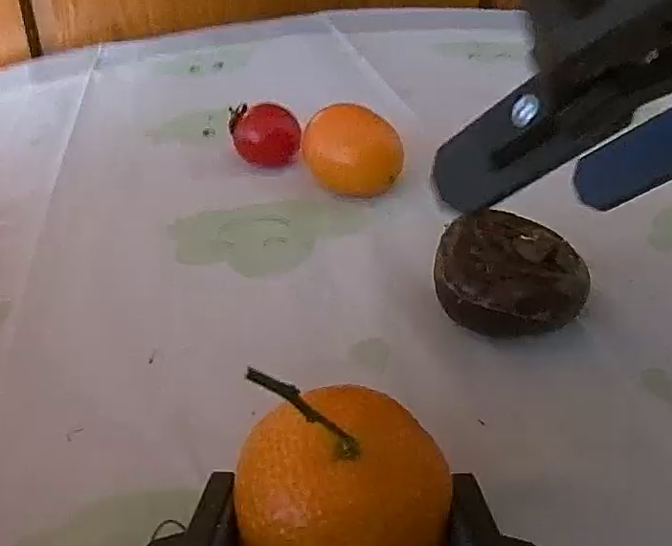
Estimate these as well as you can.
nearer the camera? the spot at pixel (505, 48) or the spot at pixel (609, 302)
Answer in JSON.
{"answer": "spot at pixel (609, 302)"}
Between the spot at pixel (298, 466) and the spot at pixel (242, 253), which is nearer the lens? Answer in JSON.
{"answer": "spot at pixel (298, 466)"}
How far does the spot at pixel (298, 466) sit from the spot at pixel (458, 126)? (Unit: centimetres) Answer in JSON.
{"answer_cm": 21.1}
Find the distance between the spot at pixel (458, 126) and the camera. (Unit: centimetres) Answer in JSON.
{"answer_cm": 26.9}
